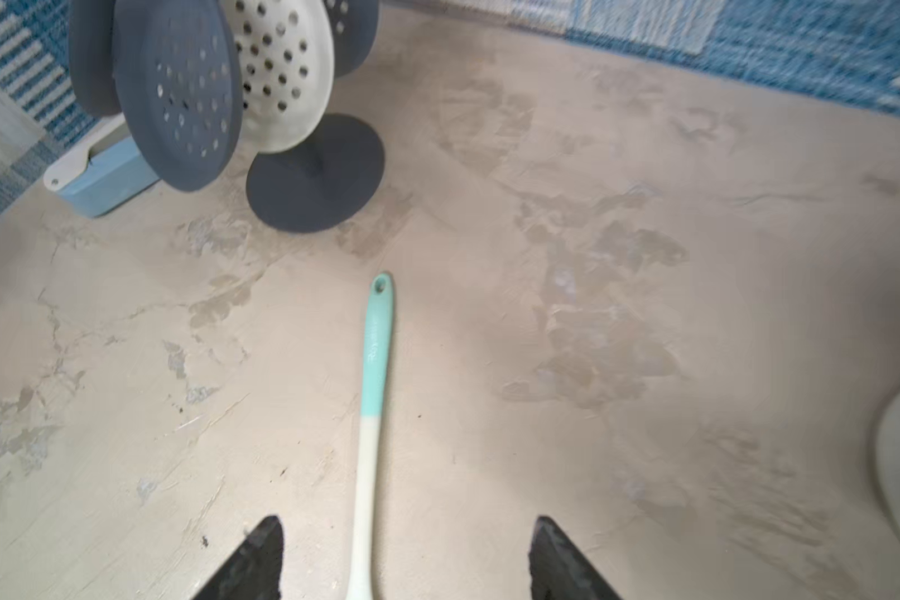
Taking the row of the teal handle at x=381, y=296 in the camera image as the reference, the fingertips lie below it.
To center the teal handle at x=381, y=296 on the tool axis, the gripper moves 2.2 centimeters left and 2.1 centimeters down.
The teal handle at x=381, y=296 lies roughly 21.4 centimeters from the fingertips.
